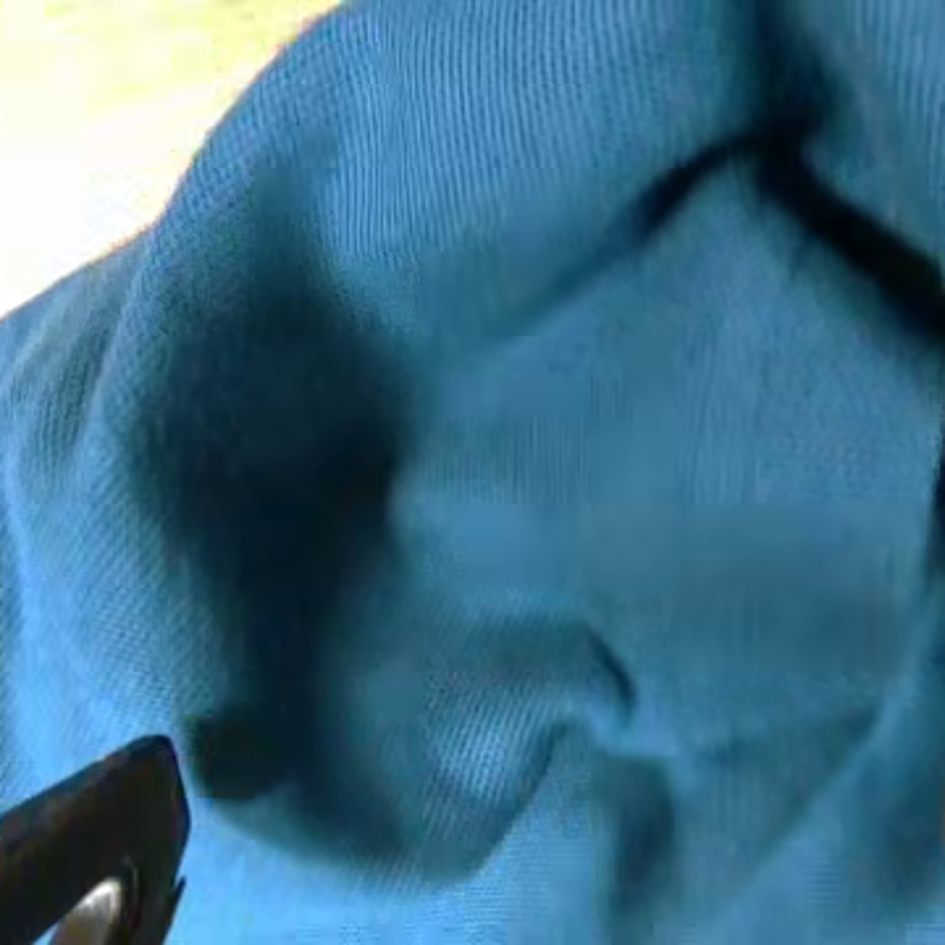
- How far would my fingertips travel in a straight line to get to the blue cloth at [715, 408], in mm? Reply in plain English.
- From the fingertips, the distance to the blue cloth at [715, 408] comes to 46 millimetres.
